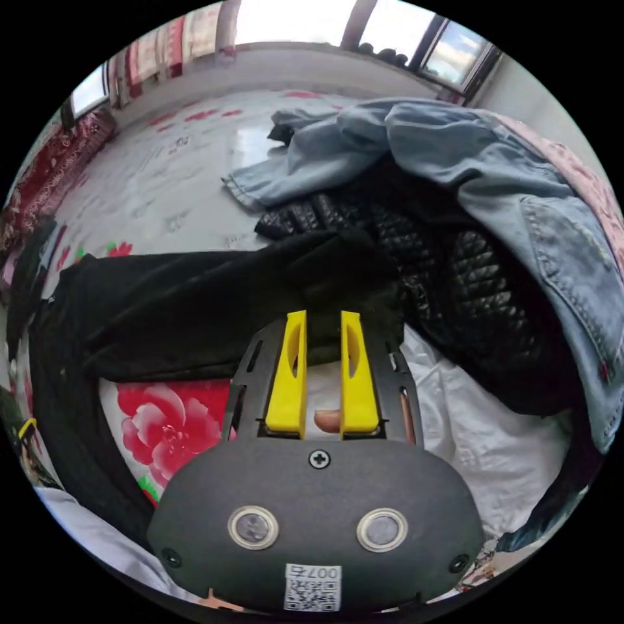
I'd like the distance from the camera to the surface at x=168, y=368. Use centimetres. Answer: It's about 21.7 centimetres away.
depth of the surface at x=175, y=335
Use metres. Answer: It's roughly 0.227 metres from the lens.
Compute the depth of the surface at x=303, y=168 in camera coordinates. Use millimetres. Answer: Somewhere near 297 millimetres.
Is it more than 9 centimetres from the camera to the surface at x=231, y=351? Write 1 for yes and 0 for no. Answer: 1
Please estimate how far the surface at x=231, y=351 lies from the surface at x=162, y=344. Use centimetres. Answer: 12.2 centimetres
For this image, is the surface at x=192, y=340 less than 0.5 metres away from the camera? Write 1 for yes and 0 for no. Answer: 1
